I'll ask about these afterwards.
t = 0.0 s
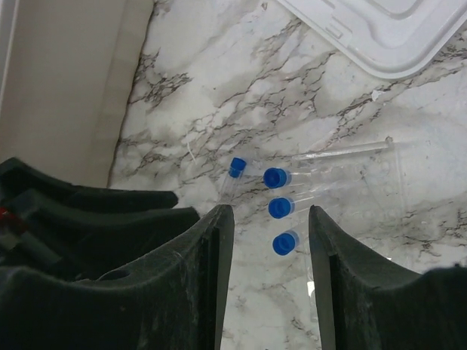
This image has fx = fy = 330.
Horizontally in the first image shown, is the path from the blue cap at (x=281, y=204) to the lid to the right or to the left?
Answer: right
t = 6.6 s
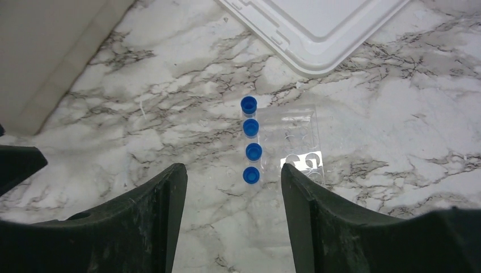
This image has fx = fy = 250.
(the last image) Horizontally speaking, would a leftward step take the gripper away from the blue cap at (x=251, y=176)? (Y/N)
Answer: Y
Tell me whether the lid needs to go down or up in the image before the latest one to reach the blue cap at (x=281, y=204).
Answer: down
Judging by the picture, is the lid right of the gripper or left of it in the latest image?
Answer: right
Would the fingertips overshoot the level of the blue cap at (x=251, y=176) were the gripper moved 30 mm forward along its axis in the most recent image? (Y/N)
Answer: Y
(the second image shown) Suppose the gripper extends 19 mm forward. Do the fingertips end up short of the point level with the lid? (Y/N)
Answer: Y
